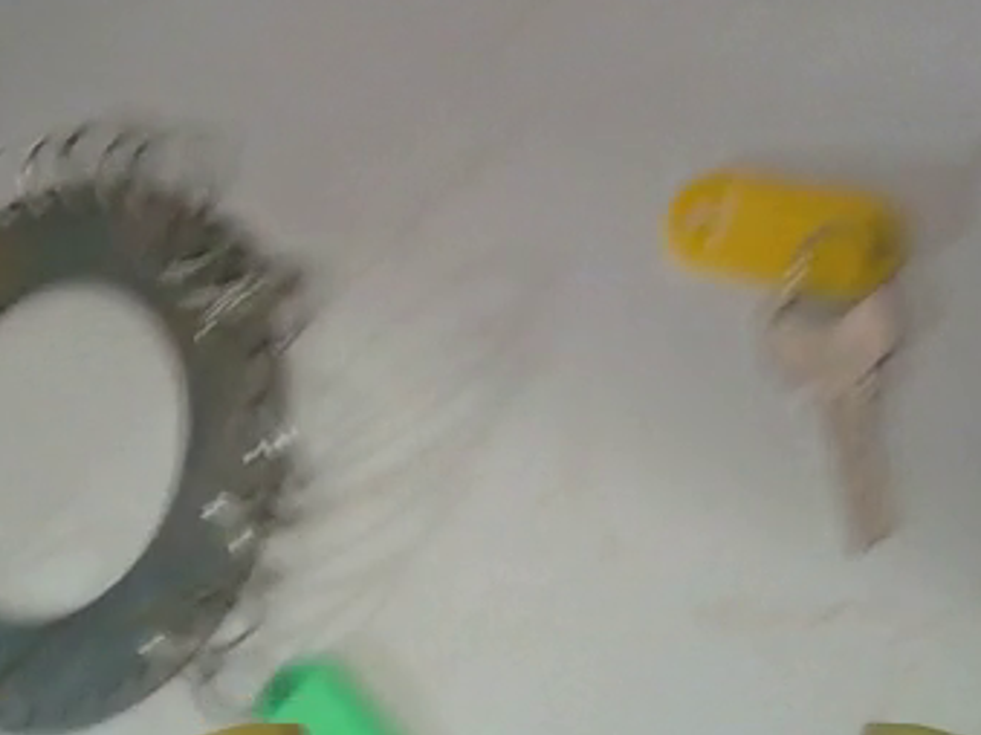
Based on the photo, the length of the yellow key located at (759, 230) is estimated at 49 millimeters.
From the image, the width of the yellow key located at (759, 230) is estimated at 22 millimeters.
